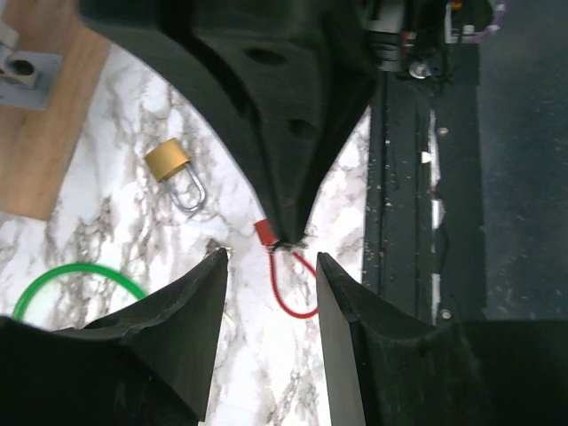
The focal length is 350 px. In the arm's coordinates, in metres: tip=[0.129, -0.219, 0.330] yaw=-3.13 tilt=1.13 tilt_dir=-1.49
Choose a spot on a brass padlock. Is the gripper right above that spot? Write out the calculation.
Brass padlock: at (166, 160)
Spot straight below the gripper: (317, 292)
Offset right in the picture ≈ -0.211 m
Offset up in the picture ≈ 0.187 m
Picture right, in the arm's axes = (cos(yaw), sin(yaw)) = (cos(-3.13), sin(-3.13)) = (-1.000, -0.012)
Picture up, in the arm's axes = (-sin(yaw), cos(yaw)) = (0.012, -1.000)
Move = offset right × picture right + offset up × picture up = -0.211 × (-1.000, -0.012) + 0.187 × (0.012, -1.000) = (0.213, -0.184) m
New position = tip + move = (0.129, -0.219) + (0.213, -0.184) = (0.342, -0.403) m
Distance to move = √(0.213² + (-0.184)²) = 0.281 m
Lined up (within 0.02 m)? 0.281 ≥ 0.02, so no
